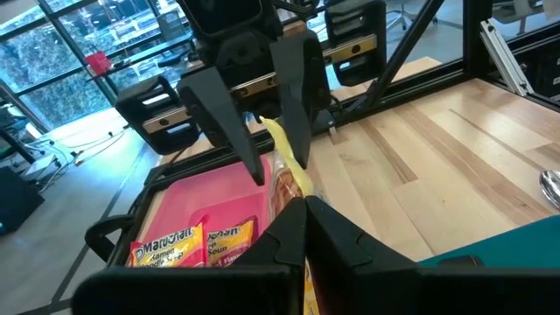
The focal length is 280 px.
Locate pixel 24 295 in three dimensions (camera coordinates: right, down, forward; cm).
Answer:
(-174.4, 91.5, 190.3)

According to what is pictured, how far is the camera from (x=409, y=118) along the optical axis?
0.54 m

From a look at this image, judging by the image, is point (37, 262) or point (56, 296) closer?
point (56, 296)

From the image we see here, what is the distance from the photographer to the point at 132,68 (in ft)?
13.51

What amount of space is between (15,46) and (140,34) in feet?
5.63

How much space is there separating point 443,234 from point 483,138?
7.65 inches

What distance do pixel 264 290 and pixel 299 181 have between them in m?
0.08

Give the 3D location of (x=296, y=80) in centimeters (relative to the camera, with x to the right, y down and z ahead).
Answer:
(0.8, -4.6, 16.2)

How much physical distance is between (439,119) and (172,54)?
4281mm

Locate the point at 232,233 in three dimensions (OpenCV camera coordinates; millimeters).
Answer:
(-65, 95, 369)

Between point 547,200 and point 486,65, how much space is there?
13.14 inches

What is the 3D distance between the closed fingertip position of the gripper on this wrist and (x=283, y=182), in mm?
21

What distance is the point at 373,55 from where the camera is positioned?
19.5 centimetres

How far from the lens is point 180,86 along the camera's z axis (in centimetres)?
17.1

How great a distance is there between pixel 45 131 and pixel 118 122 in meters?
1.36

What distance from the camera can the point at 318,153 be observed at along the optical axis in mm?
543

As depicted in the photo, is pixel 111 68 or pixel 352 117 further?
pixel 111 68

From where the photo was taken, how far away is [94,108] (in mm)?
4415

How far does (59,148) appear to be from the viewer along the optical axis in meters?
3.96

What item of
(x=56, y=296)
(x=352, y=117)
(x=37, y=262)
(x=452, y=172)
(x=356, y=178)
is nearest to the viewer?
(x=452, y=172)

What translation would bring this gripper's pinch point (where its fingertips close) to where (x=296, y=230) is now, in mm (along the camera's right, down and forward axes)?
(-6, 0, -34)

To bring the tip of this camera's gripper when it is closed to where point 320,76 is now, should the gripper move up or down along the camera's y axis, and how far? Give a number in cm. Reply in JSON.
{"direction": "up", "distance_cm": 7.3}

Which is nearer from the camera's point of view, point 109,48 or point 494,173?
point 494,173

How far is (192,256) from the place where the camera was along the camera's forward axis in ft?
1.03

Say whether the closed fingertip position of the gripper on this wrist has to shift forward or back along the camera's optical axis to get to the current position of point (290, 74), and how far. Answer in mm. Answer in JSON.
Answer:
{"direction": "forward", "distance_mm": 54}

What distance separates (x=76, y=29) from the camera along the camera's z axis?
12.740 ft

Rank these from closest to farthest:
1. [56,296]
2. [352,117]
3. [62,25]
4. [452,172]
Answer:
[452,172]
[352,117]
[56,296]
[62,25]
